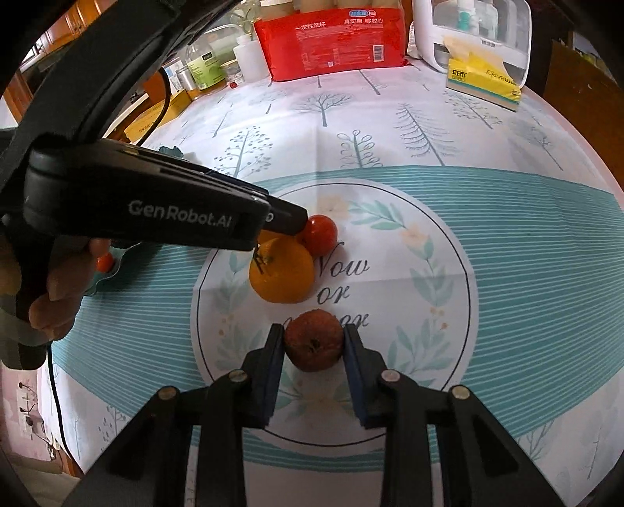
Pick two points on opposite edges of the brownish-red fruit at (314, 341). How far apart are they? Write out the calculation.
Physical size ≈ 3.1 cm
Endpoints: (311, 310), (317, 372)
Size in the image = √((317 - 311)² + (372 - 310)²) = 62 px
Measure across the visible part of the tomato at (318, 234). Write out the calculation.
Physical size ≈ 2.3 cm
Endpoints: (306, 224), (333, 247)
Size in the image = √((333 - 306)² + (247 - 224)²) = 35 px
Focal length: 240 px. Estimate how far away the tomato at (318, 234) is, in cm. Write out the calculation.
Depth = focal length × physical size / size in the image = 240 × 2.3 / 35 = 15.8 cm
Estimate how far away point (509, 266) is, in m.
0.130
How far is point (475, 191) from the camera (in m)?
0.165
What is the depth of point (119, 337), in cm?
16.5
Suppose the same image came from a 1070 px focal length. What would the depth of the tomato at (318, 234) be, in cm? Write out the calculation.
Depth = focal length × physical size / size in the image = 1070 × 2.3 / 35 = 70.3 cm
